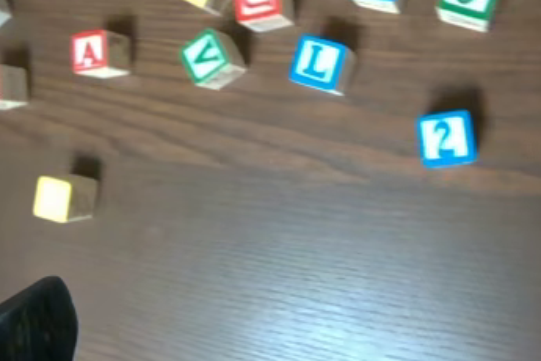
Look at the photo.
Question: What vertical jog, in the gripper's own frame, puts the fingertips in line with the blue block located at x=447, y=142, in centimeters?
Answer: The gripper should go 6.3 centimeters down.

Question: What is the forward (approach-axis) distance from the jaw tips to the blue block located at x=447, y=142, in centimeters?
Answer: 19.0 centimeters.

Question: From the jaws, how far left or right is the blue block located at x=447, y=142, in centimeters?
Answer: 7.5 centimeters right, more or less.

